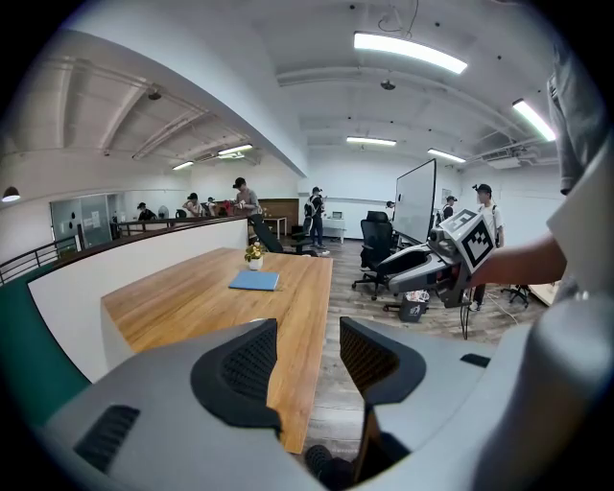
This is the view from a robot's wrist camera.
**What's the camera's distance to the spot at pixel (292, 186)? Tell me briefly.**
Roughly 485 cm.

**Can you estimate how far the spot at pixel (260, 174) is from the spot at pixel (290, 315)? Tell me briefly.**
Approximately 561 cm.

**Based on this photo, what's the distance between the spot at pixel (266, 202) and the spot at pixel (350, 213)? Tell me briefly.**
307 cm or so.

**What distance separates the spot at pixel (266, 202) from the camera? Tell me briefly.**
It's about 516 cm away.

